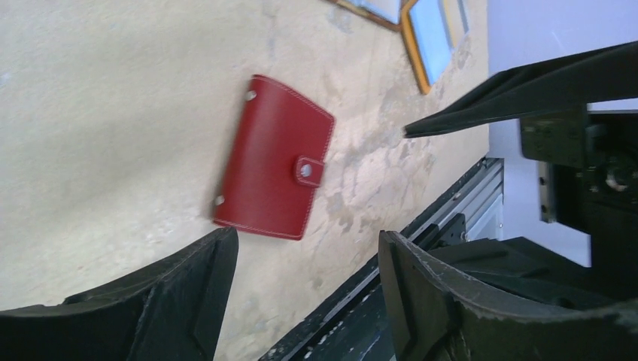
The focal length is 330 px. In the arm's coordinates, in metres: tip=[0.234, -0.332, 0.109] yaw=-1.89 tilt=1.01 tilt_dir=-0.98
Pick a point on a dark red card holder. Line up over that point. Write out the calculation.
Dark red card holder: at (271, 183)
Where the gripper would land: (216, 209)
Offset right in the picture ≈ 0.036 m
Offset up in the picture ≈ 0.015 m
Picture right, in the arm's axes = (cos(yaw), sin(yaw)) = (cos(-1.89), sin(-1.89)) = (-0.314, -0.949)
Picture up, in the arm's axes = (-sin(yaw), cos(yaw)) = (0.949, -0.314)
Move = offset right · picture right + offset up · picture up = 0.036 · (-0.314, -0.949) + 0.015 · (0.949, -0.314) = (0.003, -0.039) m
Goal = tip + move = (0.234, -0.332) + (0.003, -0.039) = (0.237, -0.371) m
Length of the move = √(0.003² + (-0.039)²) = 0.039 m
Lined up before moving (within 0.02 m)? 0.039 ≥ 0.02, so no
